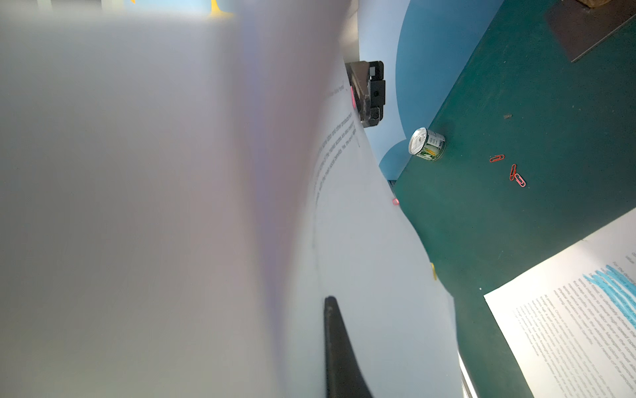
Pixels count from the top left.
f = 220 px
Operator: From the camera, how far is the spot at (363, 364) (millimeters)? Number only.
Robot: 78
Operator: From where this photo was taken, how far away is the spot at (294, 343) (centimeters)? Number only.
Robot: 6.3
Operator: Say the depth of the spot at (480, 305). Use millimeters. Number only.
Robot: 393
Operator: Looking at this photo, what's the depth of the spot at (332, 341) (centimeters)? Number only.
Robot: 7.0
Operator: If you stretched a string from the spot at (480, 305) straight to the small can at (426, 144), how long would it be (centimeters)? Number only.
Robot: 36.2
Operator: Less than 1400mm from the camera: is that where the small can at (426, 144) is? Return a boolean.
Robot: true
